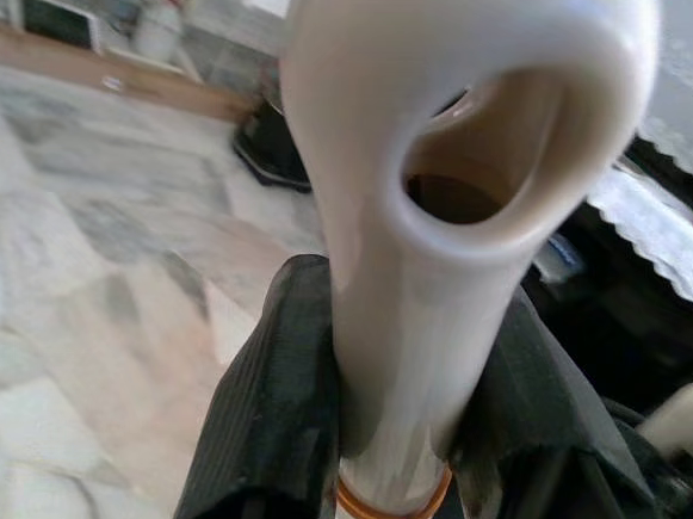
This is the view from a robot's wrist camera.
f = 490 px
depth to the spot at (124, 291) ... 41.1 inches.
camera range to the spot at (5, 455) ... 29.8 inches.
less depth (the spot at (132, 517) vs the spot at (340, 502)) ... The spot at (340, 502).
estimated depth of the spot at (391, 401) ... 2.5 inches.
the spot at (387, 68) compared to the spot at (74, 383), nearer ... The spot at (387, 68).
range the spot at (387, 68) to the spot at (124, 291) ... 43.7 inches.
